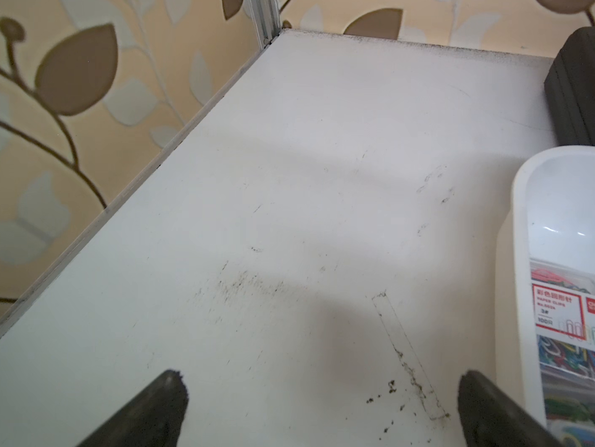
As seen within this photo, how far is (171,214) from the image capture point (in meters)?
0.30

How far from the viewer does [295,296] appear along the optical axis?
0.23 meters

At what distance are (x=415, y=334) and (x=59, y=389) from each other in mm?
268

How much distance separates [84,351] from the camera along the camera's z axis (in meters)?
0.24

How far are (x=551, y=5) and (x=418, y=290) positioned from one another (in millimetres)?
407

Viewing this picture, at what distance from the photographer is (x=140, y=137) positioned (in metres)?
0.40

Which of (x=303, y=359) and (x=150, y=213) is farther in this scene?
(x=150, y=213)

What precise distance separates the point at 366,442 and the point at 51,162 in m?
0.39

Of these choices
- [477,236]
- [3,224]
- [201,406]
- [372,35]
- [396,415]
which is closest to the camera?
[396,415]

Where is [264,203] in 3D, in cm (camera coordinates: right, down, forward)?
(-3.2, -1.9, 29.1)

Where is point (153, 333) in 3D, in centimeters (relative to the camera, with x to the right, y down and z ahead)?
(-11.4, 8.2, 23.6)

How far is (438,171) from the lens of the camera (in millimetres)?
275

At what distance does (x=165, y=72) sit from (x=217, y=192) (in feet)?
0.68

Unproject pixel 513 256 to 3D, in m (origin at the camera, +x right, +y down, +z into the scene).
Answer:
(0.120, 0.017, 0.145)

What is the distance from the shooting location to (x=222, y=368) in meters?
0.21

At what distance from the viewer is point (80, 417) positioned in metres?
0.21

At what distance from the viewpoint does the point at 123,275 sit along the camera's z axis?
0.893 ft

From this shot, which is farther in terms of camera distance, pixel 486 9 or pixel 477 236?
pixel 486 9

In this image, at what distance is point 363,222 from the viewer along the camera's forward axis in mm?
257

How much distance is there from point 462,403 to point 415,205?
0.630 ft

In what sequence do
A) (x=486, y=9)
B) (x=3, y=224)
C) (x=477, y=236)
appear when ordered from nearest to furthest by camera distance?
(x=477, y=236) < (x=3, y=224) < (x=486, y=9)

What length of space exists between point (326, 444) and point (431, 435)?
0.215 ft
